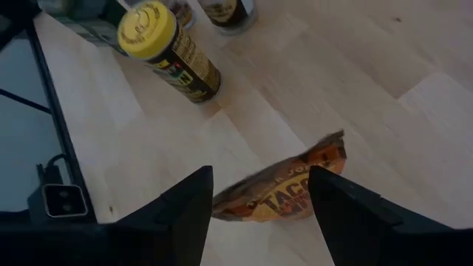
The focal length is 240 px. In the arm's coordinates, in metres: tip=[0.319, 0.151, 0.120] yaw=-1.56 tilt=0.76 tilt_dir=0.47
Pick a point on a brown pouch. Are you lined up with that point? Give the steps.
Brown pouch: at (268, 196)
Spot straight below the gripper: (266, 176)
Gap right in the image ≈ -0.007 m
Gap up in the image ≈ -0.009 m
Image right, in the arm's axes = (cos(yaw), sin(yaw)) = (cos(-1.56), sin(-1.56)) = (0.011, -1.000)
Image up, in the arm's axes = (-sin(yaw), cos(yaw)) = (1.000, 0.011)
Move = gap right × image right + gap up × image up = -0.007 × (0.011, -1.000) + (-0.009) × (1.000, 0.011) = (-0.009, 0.007) m
Target = tip + move = (0.319, 0.151) + (-0.009, 0.007) = (0.310, 0.158) m
Length of the move = √((-0.009)² + 0.007²) = 0.011 m
Lined up (within 0.02 m)? 0.011 < 0.02, so yes
